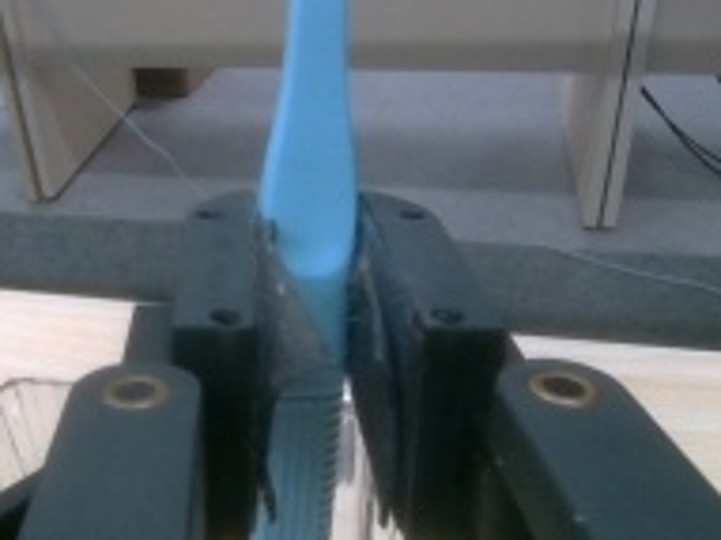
The point at (228,515) or the point at (715,262), which one's closer? point at (228,515)
Tell me the depth offset from the point at (134,500) to the point at (488,232). Answer in cm. Roughly is fine. Number only. 168
What's the distance between the point at (647,383) and the point at (134,500), in cm? Roughly is fine. Number only. 38
Between the point at (326,213) and the point at (670,62), what's closest to the camera? point at (326,213)
What is the depth value of the point at (647,383), in cm? Roughly is fine. Number only. 41
